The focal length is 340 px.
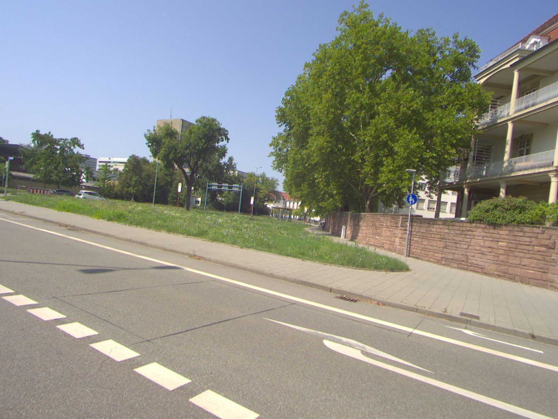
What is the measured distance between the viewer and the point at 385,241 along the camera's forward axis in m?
22.0

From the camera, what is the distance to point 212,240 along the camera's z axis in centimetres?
1436

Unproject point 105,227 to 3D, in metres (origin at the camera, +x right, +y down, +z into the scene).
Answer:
(-7.94, 0.79, 15.40)

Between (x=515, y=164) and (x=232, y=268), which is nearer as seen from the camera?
(x=232, y=268)

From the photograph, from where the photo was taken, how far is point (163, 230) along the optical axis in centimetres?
1596

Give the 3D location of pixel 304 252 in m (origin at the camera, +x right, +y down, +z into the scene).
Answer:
(0.96, 1.58, 13.07)

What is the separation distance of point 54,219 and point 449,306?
55.5 ft

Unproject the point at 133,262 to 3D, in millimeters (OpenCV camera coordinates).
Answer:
(-3649, 1290, 8478)

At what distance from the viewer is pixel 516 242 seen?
550 inches

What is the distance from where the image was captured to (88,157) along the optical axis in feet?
222

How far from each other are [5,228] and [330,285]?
11308 mm

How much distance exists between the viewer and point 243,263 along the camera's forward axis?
405 inches

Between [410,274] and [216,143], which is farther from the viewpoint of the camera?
[216,143]

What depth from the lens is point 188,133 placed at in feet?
125

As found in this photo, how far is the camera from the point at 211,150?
123 ft

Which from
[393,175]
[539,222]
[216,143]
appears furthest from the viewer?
[216,143]

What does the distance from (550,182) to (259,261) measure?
25.5 meters

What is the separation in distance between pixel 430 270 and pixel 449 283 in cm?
307

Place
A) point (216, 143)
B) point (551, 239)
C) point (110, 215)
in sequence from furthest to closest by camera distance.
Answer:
point (216, 143) → point (110, 215) → point (551, 239)

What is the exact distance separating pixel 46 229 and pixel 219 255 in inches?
279

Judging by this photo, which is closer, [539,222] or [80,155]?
[539,222]

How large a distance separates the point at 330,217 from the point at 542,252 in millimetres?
29384

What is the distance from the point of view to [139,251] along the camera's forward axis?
10662 mm
